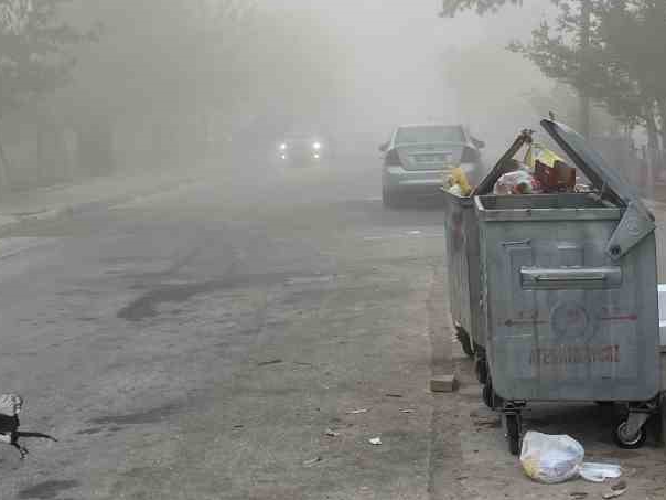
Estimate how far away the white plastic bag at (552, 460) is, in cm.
680.9
